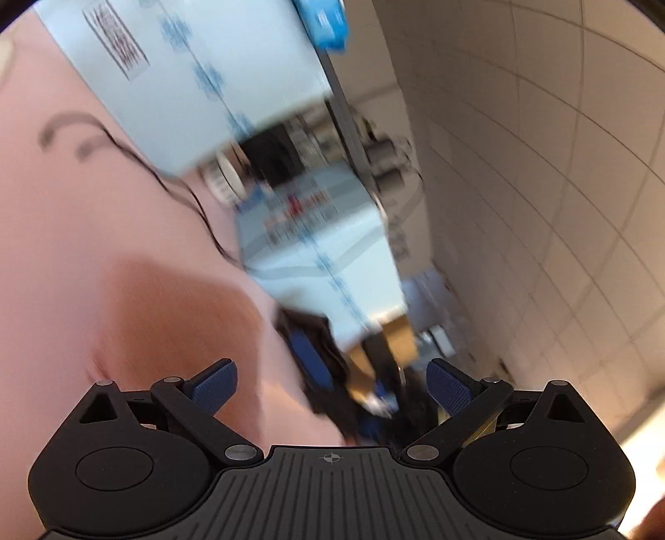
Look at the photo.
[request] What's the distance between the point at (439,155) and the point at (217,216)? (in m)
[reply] ~3.84 m
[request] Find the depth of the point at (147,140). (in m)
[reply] ~0.33 m
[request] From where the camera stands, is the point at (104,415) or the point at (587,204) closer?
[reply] The point at (104,415)
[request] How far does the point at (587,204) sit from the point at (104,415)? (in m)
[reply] ~2.46 m
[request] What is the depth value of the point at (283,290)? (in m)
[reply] ~0.65 m
